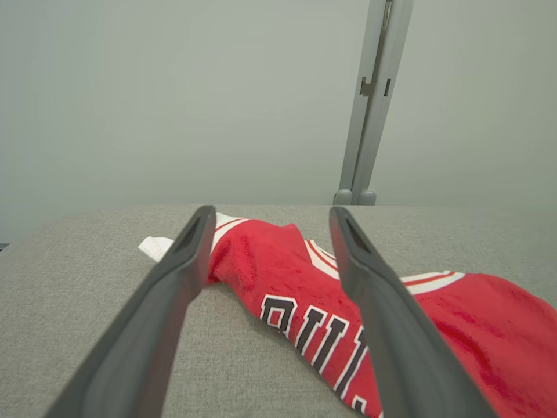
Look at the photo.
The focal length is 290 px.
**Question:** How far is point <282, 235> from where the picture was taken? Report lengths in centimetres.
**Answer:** ~25.4cm.

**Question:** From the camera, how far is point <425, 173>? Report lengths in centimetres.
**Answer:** ~69.5cm.

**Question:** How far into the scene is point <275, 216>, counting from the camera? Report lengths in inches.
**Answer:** ~14.7in.

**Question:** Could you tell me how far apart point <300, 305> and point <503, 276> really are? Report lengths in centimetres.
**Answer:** ~23.1cm.

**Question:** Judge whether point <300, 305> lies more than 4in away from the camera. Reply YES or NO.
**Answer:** YES.

